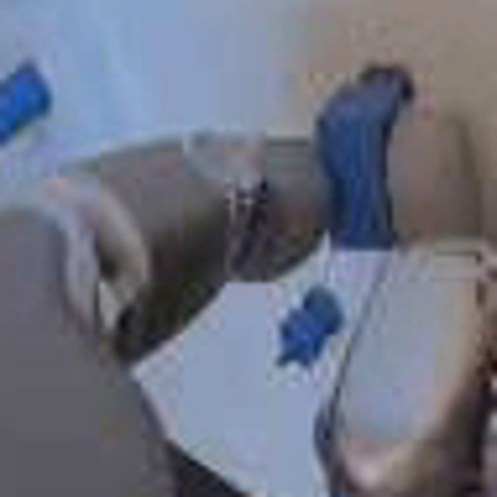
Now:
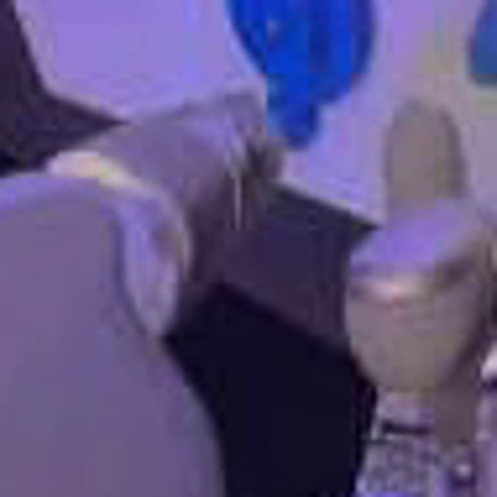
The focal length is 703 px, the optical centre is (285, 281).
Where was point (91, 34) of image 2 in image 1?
[175, 401]
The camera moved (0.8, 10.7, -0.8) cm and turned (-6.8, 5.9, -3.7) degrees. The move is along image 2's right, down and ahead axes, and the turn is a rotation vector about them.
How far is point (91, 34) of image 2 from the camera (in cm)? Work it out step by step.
In image 1: (175, 401)
Lens distortion: too large to triangulate
Depth by eye ≈ 35.5 cm
